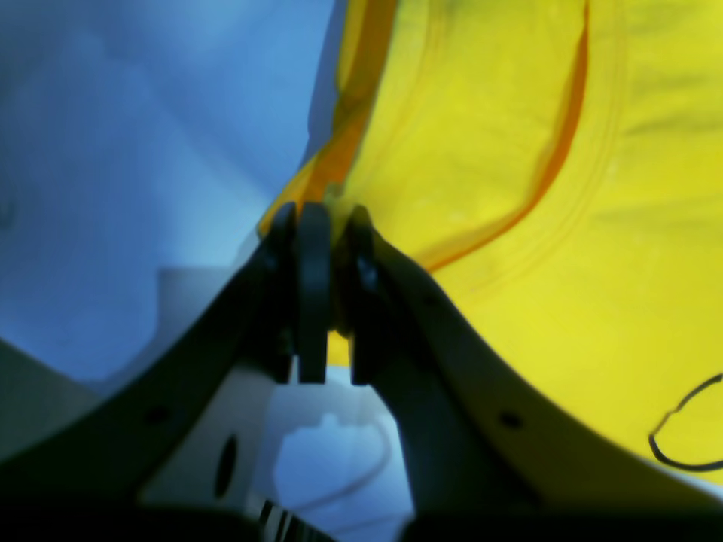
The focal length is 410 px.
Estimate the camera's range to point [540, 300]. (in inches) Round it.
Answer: 8 inches
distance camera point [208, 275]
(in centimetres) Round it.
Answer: 21 centimetres
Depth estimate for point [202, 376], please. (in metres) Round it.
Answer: 0.06 metres
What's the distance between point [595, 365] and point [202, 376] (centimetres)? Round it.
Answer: 20 centimetres
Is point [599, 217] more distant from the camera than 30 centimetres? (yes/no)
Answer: no
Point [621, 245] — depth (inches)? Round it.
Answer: 8 inches
